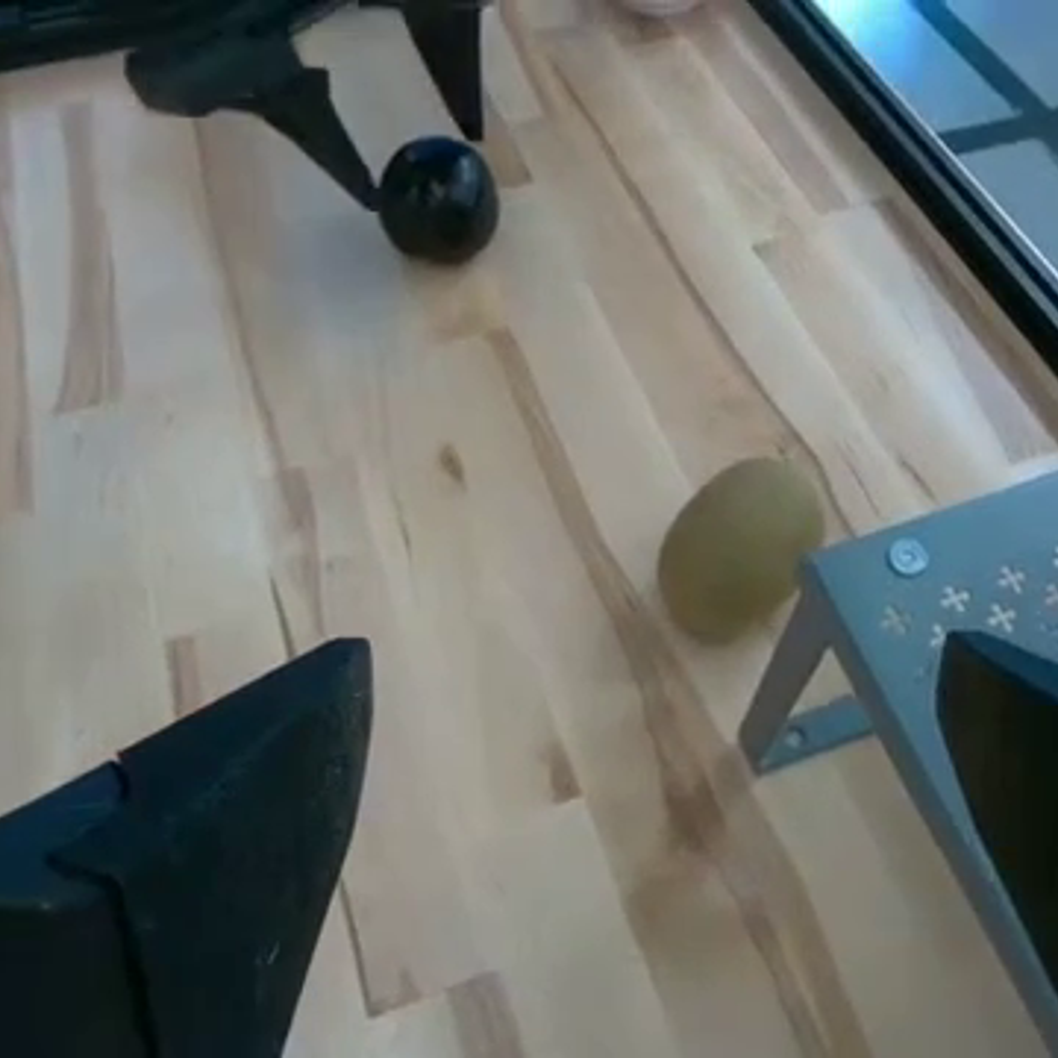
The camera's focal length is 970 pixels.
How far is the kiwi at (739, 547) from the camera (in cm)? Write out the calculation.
Actual size ≈ 7.0 cm
Edges: (672, 615), (807, 480)
Apparent size = √((807 − 672)² + (615 − 480)²) = 191 px
Distance = focal length × actual size ÷ apparent size = 970 × 7.0 ÷ 191 = 35.5 cm
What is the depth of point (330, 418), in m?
0.425
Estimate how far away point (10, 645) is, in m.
0.366
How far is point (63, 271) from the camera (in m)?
0.473
